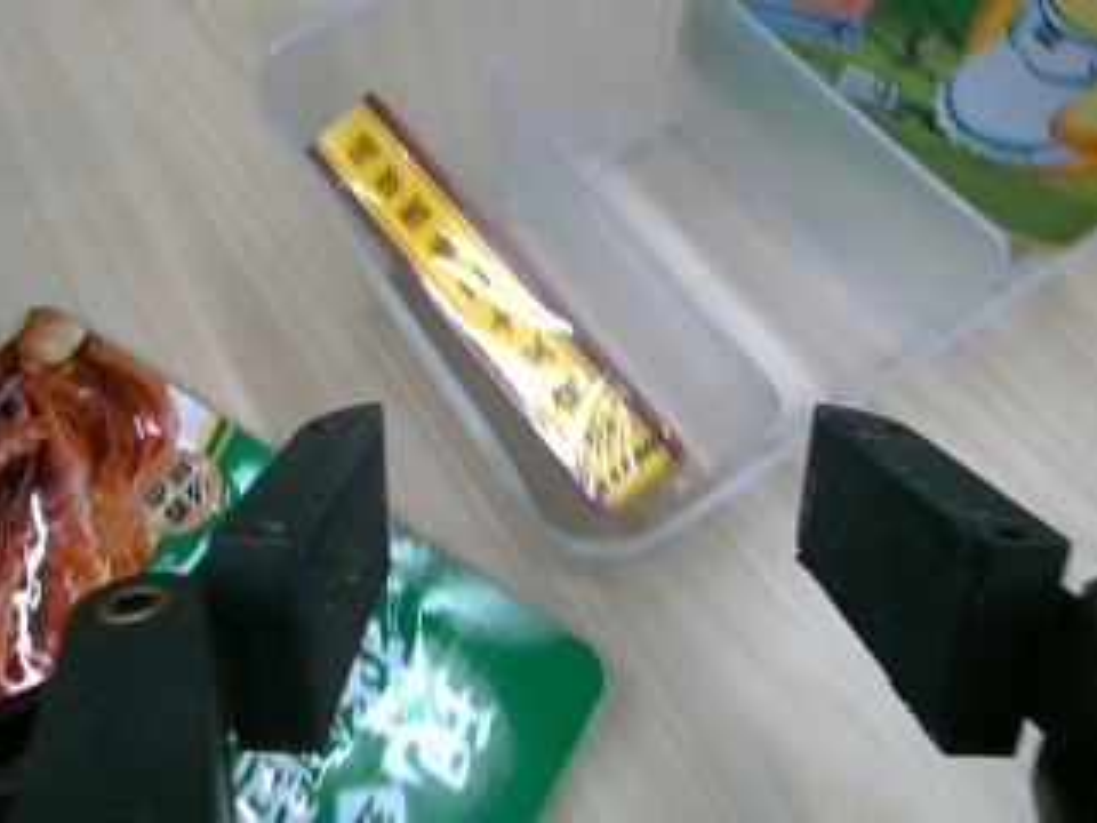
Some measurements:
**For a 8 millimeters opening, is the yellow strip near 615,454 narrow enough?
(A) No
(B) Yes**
(A) No

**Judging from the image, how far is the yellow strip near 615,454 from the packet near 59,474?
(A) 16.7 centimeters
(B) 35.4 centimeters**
(A) 16.7 centimeters

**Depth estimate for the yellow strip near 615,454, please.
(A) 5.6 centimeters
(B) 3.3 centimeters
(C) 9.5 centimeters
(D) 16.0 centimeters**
(D) 16.0 centimeters

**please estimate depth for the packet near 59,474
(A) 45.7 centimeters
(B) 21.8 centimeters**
(B) 21.8 centimeters

